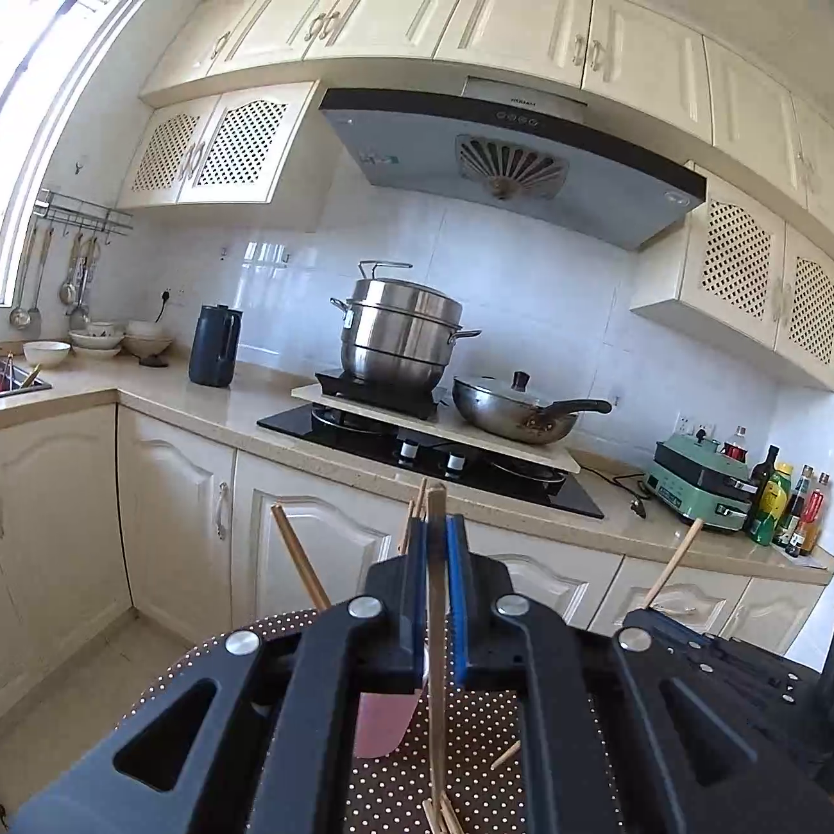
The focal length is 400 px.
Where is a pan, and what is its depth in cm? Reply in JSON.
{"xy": [512, 408], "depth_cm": 82.1}
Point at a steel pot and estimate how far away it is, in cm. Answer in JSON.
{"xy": [400, 340], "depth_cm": 86.1}
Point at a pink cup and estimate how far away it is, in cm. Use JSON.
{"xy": [384, 722], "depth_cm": 24.1}
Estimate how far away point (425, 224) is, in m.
1.157
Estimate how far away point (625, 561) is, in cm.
69.0
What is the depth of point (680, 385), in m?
1.154
